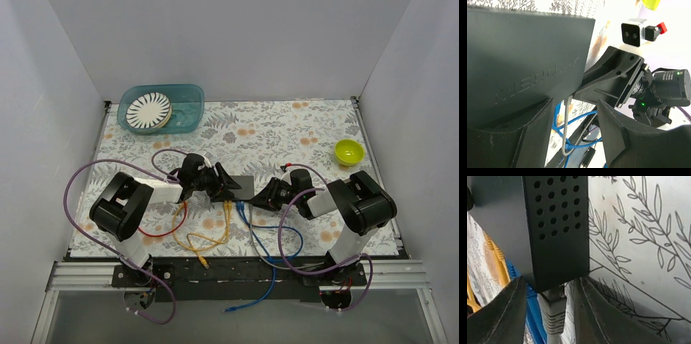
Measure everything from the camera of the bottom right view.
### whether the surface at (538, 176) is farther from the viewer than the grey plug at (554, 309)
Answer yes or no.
No.

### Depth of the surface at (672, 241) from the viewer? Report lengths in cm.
It's about 9.5cm away.

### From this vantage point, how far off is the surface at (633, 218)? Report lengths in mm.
106mm, roughly.

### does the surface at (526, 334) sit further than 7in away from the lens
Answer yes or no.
Yes.

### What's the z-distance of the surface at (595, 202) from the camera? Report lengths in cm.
Looks like 12.2cm.

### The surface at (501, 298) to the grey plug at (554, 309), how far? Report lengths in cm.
~4.5cm

